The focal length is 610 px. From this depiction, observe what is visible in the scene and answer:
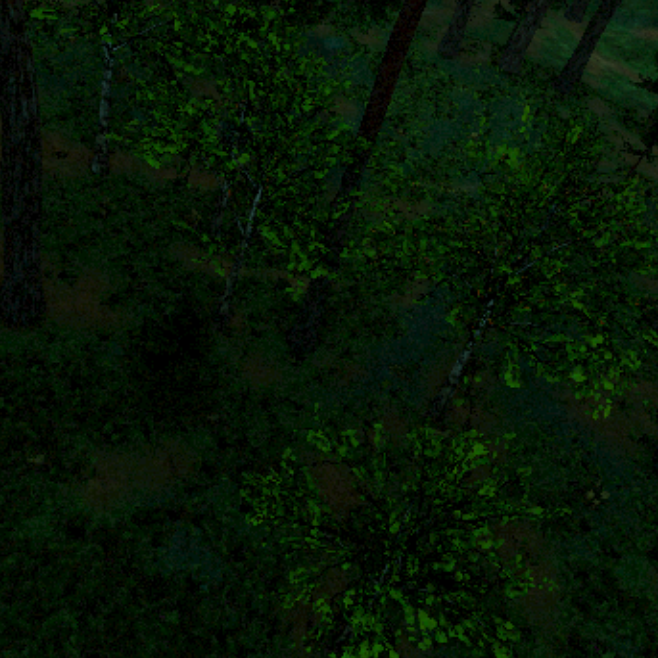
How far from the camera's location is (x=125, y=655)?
1028cm

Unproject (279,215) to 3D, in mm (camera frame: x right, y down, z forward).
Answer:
(-1959, -4392, 23469)

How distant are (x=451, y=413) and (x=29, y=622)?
10823mm

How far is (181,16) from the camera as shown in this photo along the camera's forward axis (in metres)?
16.4

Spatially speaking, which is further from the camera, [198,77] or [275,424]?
[198,77]

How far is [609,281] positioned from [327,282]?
11689 millimetres

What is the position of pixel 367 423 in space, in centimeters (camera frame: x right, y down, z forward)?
(95, 237, 1574)

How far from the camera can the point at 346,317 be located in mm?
19219

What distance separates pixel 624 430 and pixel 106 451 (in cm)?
1311

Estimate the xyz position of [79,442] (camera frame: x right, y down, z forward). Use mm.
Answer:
(-5243, 2350, 12795)

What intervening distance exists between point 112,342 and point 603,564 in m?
12.4

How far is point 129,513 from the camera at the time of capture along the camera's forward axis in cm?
1191

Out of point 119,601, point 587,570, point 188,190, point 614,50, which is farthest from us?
point 614,50

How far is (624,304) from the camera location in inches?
825

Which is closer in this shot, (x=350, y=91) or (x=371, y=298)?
(x=371, y=298)

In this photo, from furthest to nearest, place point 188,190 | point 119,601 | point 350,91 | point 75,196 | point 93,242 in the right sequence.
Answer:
point 350,91 > point 188,190 > point 75,196 > point 93,242 > point 119,601

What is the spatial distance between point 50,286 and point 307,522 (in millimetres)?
10768

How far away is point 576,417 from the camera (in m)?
16.9

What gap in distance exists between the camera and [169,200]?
67.7 feet

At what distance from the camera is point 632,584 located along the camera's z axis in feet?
44.4

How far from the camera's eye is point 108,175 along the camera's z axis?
2038cm

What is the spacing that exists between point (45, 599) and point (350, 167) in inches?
423

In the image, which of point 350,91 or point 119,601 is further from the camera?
point 350,91
